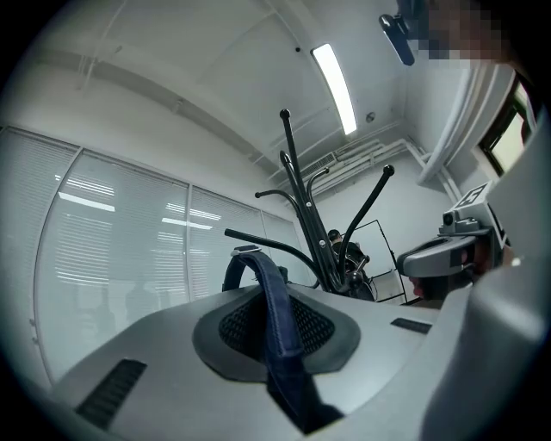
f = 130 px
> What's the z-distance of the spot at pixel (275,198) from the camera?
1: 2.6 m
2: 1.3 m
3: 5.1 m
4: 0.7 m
1: 2.6 m
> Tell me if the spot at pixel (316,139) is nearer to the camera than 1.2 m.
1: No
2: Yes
1: No
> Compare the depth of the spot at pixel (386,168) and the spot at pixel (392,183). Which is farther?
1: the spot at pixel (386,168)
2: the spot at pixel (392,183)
2: the spot at pixel (392,183)
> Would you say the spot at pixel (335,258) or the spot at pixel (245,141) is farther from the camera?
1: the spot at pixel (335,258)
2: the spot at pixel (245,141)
2: the spot at pixel (245,141)
